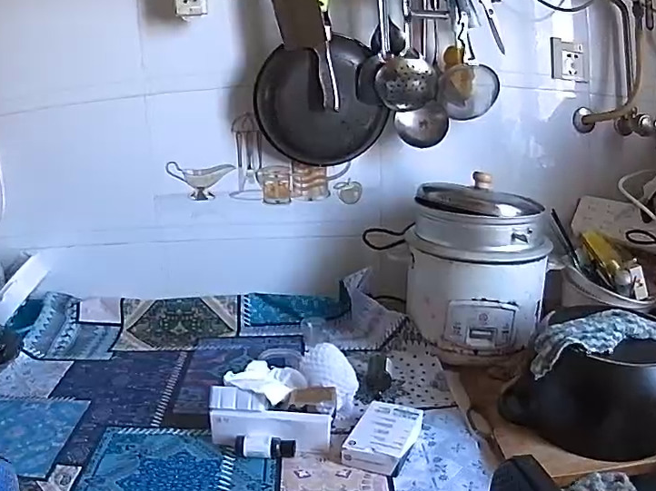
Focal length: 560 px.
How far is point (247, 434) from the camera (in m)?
0.699
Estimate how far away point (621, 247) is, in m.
0.814
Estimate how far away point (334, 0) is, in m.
0.869
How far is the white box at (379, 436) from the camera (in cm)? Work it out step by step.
Actual size ≈ 8.0 cm
Edges: (351, 430), (414, 444)
Size in the image = √((414 - 351)² + (444 - 430)²) = 65 px
Depth = focal length × actual size / size in the image = 560 × 8.0 / 65 = 68.9 cm
